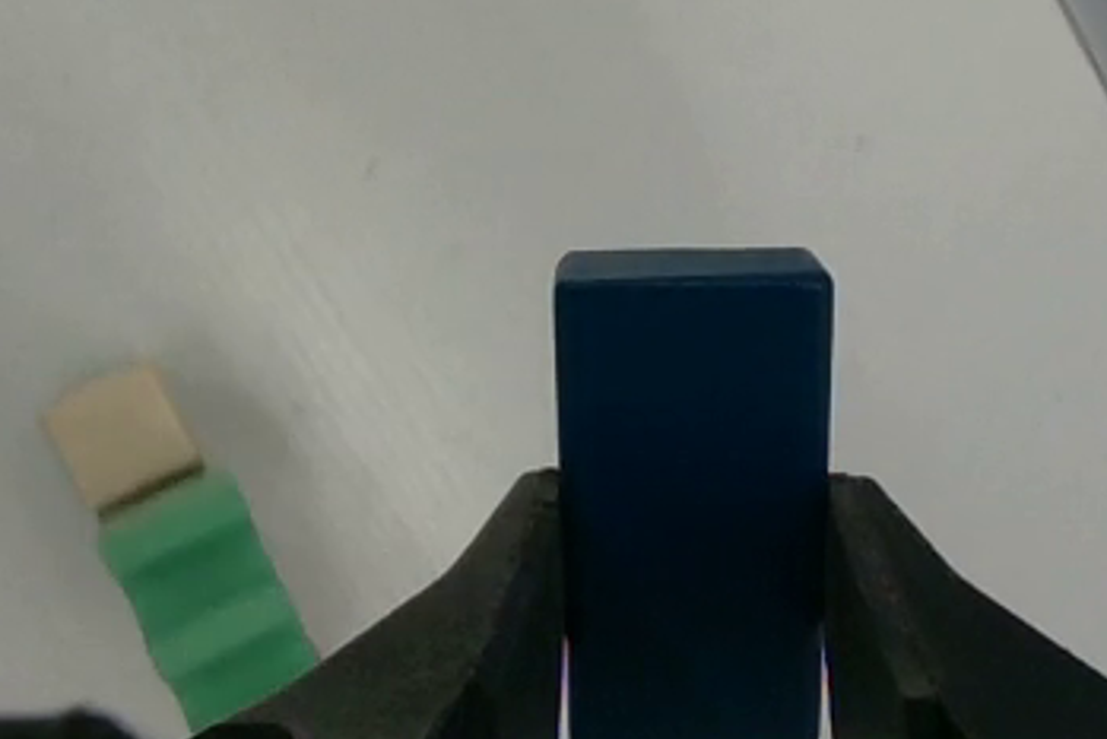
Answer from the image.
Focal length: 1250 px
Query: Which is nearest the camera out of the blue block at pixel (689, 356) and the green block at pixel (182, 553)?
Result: the blue block
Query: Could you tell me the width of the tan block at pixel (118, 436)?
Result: 3 centimeters
